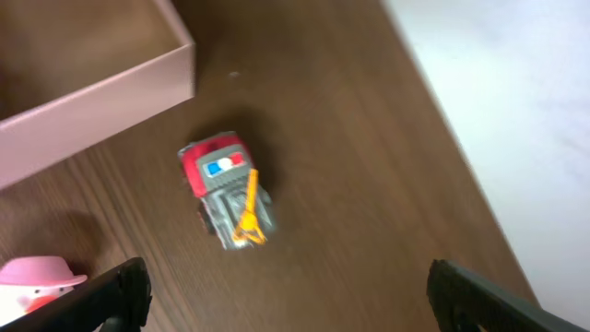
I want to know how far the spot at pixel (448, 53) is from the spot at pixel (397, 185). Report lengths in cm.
Just about 17.8 cm.
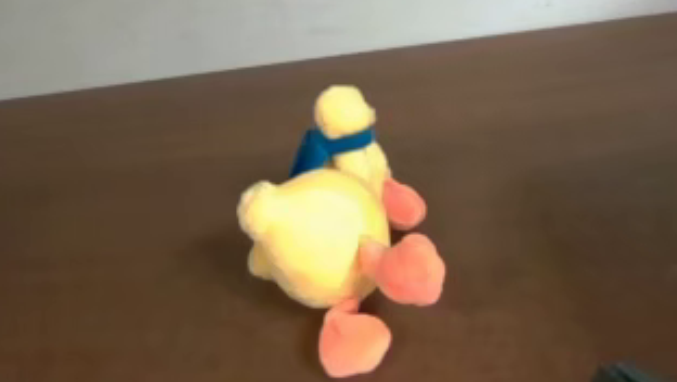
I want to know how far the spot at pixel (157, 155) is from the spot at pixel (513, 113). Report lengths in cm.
Just about 25.7 cm.
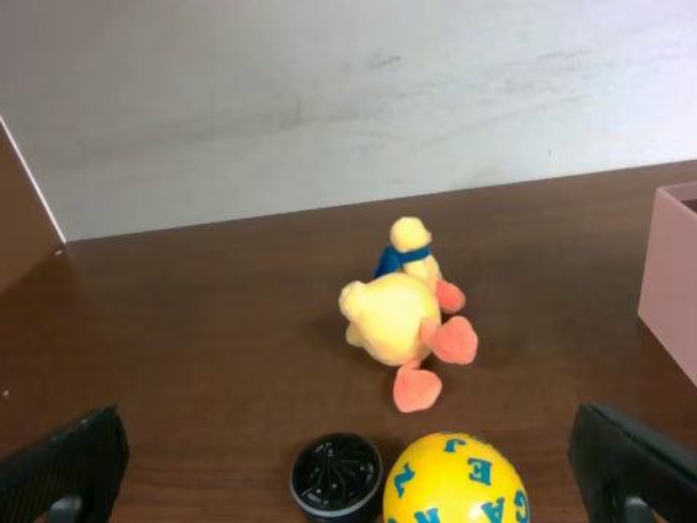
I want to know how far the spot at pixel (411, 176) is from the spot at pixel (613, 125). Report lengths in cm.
Just about 24.6 cm.
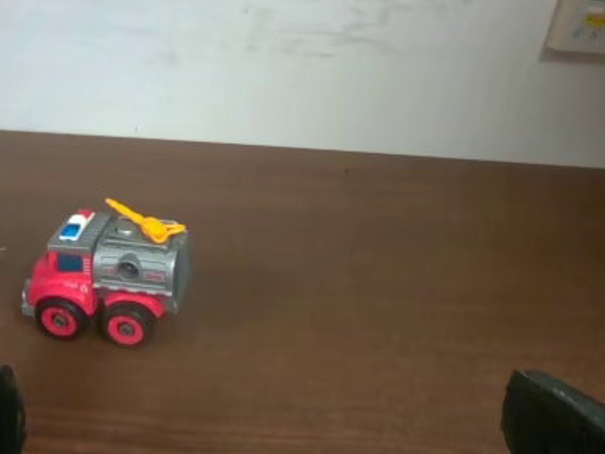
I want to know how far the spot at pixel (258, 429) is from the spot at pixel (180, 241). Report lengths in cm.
Just about 11.7 cm.
